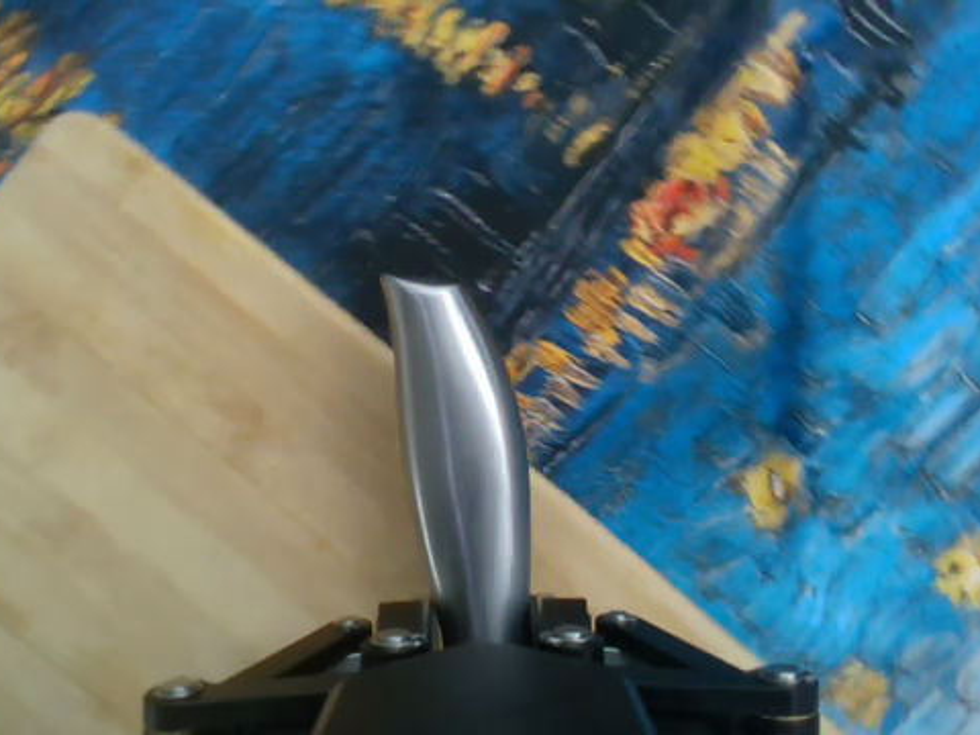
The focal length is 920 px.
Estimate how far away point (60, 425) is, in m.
0.284
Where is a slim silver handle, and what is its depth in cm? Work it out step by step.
Pixel: (460, 421)
Endpoints: (407, 466), (524, 450)
Size in the image = √((524 − 407)² + (466 − 450)²) = 118 px
Actual size ≈ 2.2 cm
Depth = focal length × actual size ÷ size in the image = 920 × 2.2 ÷ 118 = 17.2 cm
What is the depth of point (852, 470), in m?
0.297
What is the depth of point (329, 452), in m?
0.286
